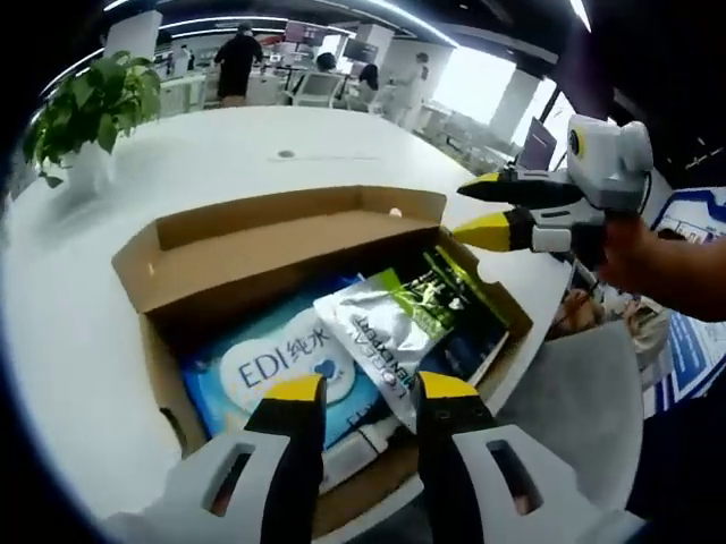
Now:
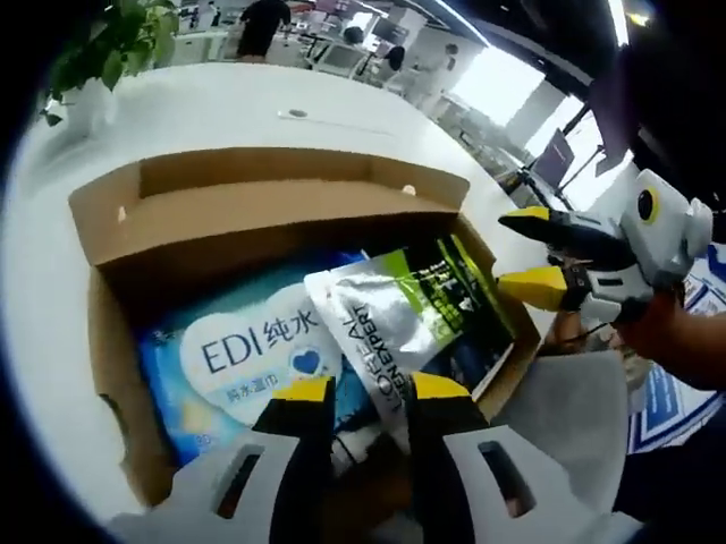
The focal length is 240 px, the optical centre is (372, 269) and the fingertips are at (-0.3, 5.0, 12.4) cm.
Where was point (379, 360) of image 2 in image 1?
[382, 359]
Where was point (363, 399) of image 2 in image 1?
[375, 394]
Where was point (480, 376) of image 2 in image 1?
[477, 364]
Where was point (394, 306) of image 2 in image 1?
[390, 314]
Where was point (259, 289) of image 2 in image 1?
[279, 316]
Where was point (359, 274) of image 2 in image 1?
[357, 293]
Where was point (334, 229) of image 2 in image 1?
[332, 259]
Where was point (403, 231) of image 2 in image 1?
[393, 251]
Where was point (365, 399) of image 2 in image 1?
[377, 394]
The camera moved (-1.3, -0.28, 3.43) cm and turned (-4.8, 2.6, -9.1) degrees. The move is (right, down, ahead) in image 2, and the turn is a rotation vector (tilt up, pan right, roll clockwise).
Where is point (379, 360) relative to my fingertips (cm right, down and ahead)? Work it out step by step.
In image 1: (382, 359)
Lens distortion: small
Without the rotation = (382, 359) rotated by (4.8, -2.6, 9.1) degrees = (359, 336)
Disparity in y = 336 − 360 = -24 px
Pixels from centre = 336 − 269 = 67 px
Depth = (focal length × move down − pixels from centre × move ahead) / disparity = (240 × (-0.28) − 67 × 3.43) / (-24) = (-67.2 − 229.81) / (-24) = -297.01 / (-24) = 12.4 cm
Right of the camera ≈ 0.4 cm
Down from the camera ≈ 5.0 cm
From the fingertips = (right, down, depth) − fingertips = (0.4, 5.0, 12.4) − (-0.3, 5.0, 12.4) = (0.7, 0.0, 0.0) cm
Between the fingers? yes
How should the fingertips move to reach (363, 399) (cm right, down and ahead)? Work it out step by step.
In image 1: (375, 394)
Lens distortion: large, but it mostly cancels out here
Without the rotation = (375, 394) rotated by (4.8, -2.6, 9.1) degrees = (347, 368)
Disparity in y = 368 − 399 = -31 px
Pixels from centre = 368 − 269 = 99 px
Depth = (focal length × move down − pixels from centre × move ahead) / disparity = (240 × (-0.28) − 99 × 3.43) / (-31) = (-67.2 − 339.57) / (-31) = -406.77 / (-31) = 13.1 cm
Right of the camera ≈ -0.5 cm
Down from the camera ≈ 7.9 cm
From the fingertips = (right, down, depth) − fingertips = (-0.5, 7.9, 13.1) − (-0.3, 5.0, 12.4) = (-0.2, 2.9, 0.7) cm
Between the fingers? no
